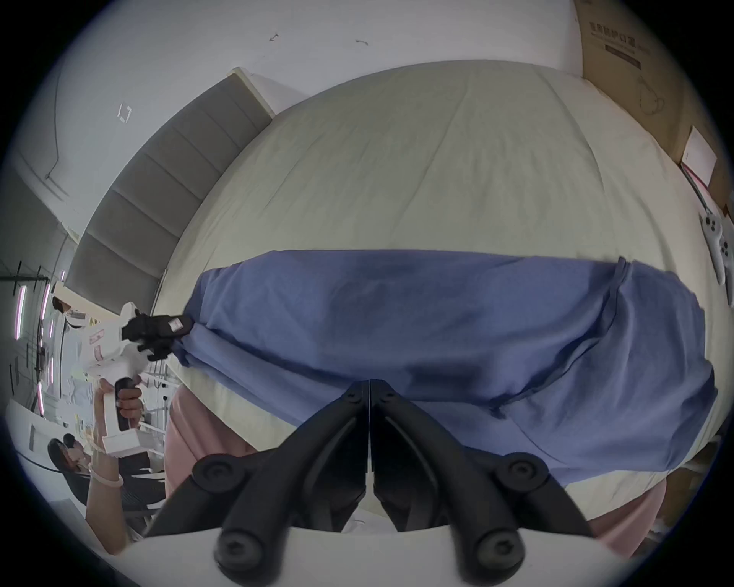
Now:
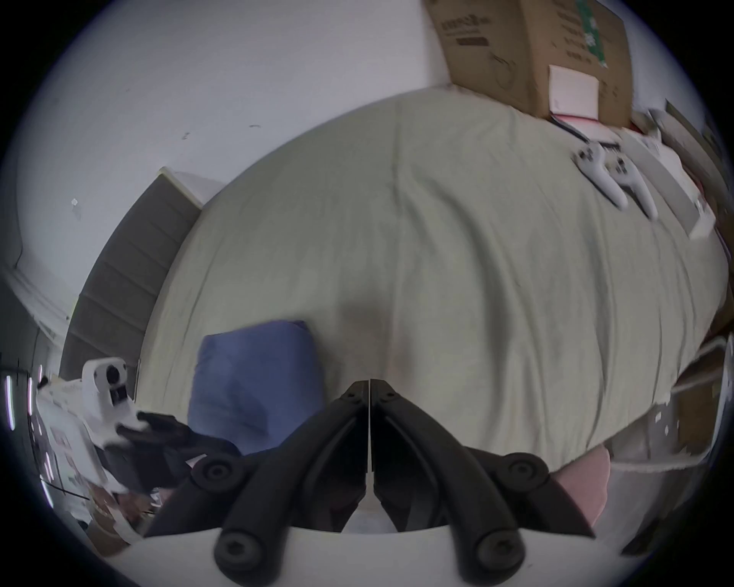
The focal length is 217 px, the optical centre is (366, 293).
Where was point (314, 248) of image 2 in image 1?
[496, 180]
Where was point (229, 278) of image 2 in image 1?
[328, 183]
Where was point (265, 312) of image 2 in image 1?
[414, 244]
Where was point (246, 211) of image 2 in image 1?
[351, 117]
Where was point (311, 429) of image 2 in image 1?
on the gripper
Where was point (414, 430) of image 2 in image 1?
on the gripper
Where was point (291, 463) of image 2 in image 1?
on the gripper
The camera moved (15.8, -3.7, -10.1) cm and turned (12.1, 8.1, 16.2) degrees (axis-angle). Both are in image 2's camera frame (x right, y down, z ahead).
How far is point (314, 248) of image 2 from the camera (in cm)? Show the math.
Same point in image 1: (496, 180)
Lens distortion: too large to triangulate
Depth by eye ≈ 32.5 cm
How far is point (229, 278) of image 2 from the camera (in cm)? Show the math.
Same point in image 1: (328, 183)
Lens distortion: too large to triangulate
Depth by eye ≈ 39.6 cm
